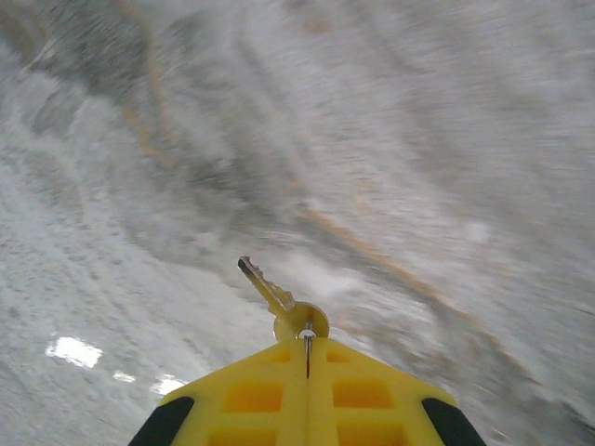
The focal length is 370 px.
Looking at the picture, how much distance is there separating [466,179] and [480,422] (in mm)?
129

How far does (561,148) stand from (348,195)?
11.5 cm

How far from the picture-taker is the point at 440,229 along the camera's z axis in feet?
0.572

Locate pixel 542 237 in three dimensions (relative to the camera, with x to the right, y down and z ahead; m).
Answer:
(0.124, 0.007, 0.187)

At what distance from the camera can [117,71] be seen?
139 millimetres

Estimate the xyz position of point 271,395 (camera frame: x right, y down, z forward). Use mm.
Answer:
(-6, 34, 71)

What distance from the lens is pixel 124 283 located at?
0.489ft

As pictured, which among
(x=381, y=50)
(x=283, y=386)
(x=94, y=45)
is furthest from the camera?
(x=381, y=50)

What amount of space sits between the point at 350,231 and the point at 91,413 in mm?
135

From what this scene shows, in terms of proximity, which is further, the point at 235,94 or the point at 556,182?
the point at 556,182

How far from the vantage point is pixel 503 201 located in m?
0.180

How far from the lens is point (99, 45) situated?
0.450ft

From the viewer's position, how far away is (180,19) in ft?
0.465

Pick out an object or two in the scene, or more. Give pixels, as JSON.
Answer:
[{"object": "key", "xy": [280, 301]}]

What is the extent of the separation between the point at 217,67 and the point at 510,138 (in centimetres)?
14.1

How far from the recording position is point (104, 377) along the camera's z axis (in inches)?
5.97

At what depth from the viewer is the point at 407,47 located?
161 millimetres

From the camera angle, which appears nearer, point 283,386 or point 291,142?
point 283,386
